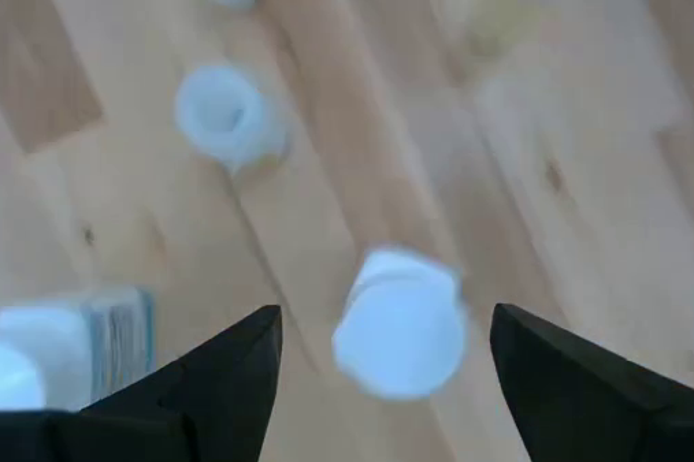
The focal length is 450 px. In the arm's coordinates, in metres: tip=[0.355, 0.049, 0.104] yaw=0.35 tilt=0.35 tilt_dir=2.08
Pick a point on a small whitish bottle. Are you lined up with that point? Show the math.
Small whitish bottle: pixel (400, 339)
Where the gripper would land: (387, 307)
Gap right in the image ≈ 0.005 m
Gap up in the image ≈ -0.010 m
Image right, in the arm's axes = (cos(yaw), sin(yaw)) = (cos(0.35), sin(0.35)) = (0.939, 0.343)
Image up, in the arm's axes = (-sin(yaw), cos(yaw)) = (-0.343, 0.939)
Move = gap right * image right + gap up * image up = 0.005 * (0.939, 0.343) + (-0.010) * (-0.343, 0.939) = (0.008, -0.008) m
Goal = tip + move = (0.355, 0.049) + (0.008, -0.008) = (0.363, 0.041) m
Length of the move = sqrt(0.008^2 + (-0.008)^2) = 0.011 m
Lined up (within 0.02 m)? 0.011 < 0.02, so yes
